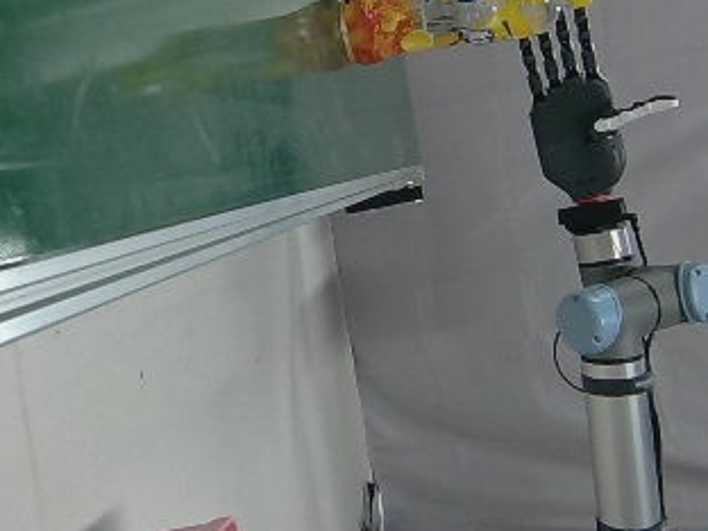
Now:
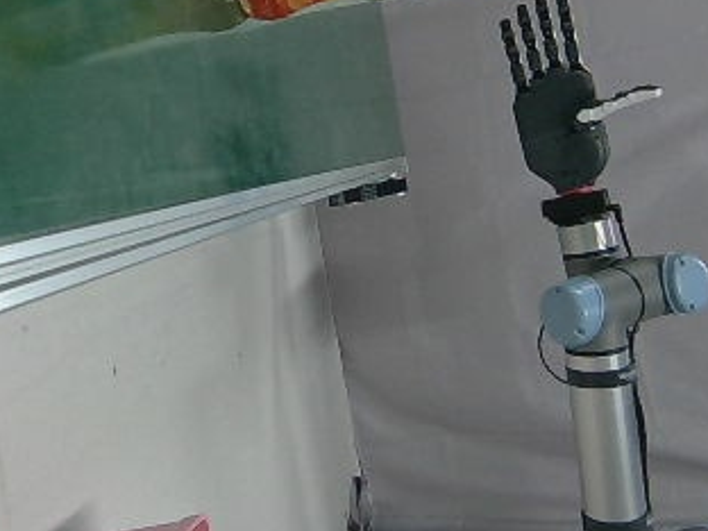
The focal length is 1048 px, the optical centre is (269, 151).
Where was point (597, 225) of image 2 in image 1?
[613, 234]
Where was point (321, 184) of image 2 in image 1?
[343, 193]
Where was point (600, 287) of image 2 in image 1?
[617, 295]
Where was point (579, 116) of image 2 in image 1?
[596, 126]
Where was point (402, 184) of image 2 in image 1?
[419, 192]
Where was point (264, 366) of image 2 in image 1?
[282, 371]
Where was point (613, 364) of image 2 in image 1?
[629, 372]
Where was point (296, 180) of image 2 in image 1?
[320, 189]
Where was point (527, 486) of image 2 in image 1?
[540, 493]
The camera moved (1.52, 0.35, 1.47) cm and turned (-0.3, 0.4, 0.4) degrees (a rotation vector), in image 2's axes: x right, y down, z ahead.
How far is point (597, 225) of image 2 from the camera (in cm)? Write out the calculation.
Same point in image 1: (613, 234)
Lens distortion: small
Without the rotation = (613, 234) rotated by (0.3, -0.4, -0.4) degrees = (605, 226)
Parallax in x = 605 - 597 = 8 px, too small to triangulate
Depth by eye ≈ 132.8 cm
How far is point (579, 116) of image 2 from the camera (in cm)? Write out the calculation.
Same point in image 1: (596, 126)
Lens distortion: small
Without the rotation = (596, 126) rotated by (0.3, -0.4, -0.4) degrees = (588, 118)
Parallax in x = 588 - 579 = 9 px, too small to triangulate
Depth by eye ≈ 134.5 cm
